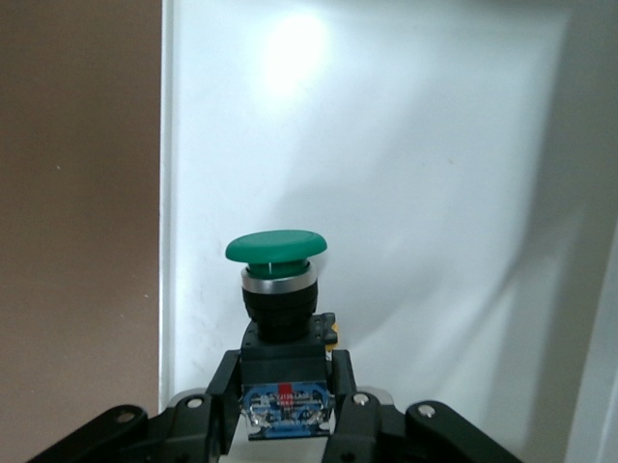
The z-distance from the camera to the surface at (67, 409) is 0.278 metres.
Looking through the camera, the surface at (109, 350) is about 0.267 metres away.
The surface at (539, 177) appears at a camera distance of 0.222 metres.
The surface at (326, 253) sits 0.236 metres from the camera.
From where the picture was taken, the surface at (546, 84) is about 0.212 metres away.
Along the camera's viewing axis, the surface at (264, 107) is 0.223 metres out.
